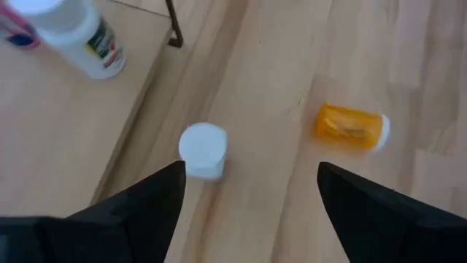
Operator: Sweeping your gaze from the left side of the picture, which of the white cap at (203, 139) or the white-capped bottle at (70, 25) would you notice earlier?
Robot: The white-capped bottle
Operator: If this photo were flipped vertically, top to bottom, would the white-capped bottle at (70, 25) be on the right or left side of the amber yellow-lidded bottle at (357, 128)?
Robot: Left
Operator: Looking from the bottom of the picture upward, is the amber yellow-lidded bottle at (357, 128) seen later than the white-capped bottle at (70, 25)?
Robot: No
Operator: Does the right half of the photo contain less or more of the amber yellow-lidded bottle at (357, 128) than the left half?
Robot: More
